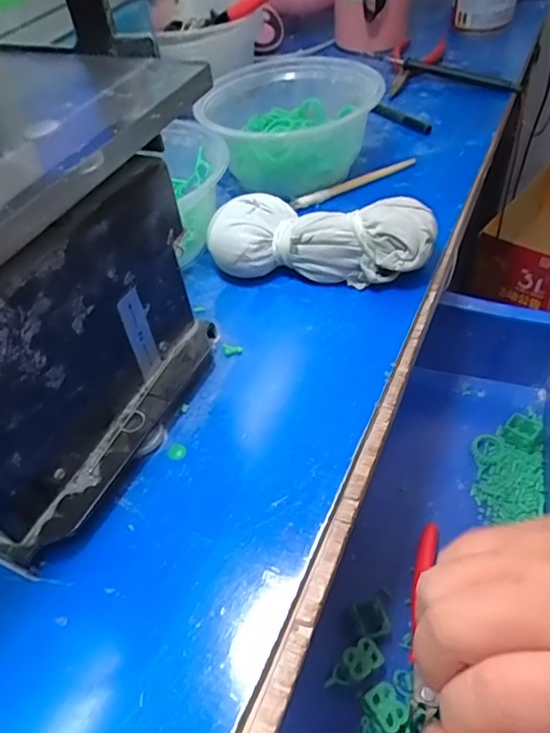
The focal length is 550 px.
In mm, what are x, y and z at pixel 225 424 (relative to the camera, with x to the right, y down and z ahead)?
(-26, 30, 281)

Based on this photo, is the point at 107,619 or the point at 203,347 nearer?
the point at 107,619

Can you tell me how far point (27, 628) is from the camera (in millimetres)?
220

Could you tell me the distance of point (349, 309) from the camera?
332 mm

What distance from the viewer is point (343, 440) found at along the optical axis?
267 millimetres

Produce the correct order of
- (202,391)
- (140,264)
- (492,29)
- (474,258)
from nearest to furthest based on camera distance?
(140,264), (202,391), (492,29), (474,258)

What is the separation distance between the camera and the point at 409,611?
345 millimetres

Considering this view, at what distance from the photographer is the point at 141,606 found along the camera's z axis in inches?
8.70

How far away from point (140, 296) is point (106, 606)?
139 mm

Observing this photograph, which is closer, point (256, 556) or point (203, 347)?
point (256, 556)

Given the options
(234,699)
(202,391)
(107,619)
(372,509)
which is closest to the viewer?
(234,699)

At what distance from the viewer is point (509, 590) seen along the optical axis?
6.56 inches

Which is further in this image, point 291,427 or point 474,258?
point 474,258

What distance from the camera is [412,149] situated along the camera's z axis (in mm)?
455

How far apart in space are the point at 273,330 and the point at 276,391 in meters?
0.047

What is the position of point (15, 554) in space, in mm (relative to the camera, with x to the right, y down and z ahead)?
(-111, 81, 230)

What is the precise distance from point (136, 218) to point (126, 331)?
5.3 centimetres

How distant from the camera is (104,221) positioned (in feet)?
0.732

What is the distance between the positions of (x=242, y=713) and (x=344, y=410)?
0.472 feet

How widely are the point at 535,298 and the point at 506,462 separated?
351 millimetres

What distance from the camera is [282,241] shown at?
337 mm

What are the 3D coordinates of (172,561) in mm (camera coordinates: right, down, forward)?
(-44, 84, 232)

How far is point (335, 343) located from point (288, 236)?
2.93 inches
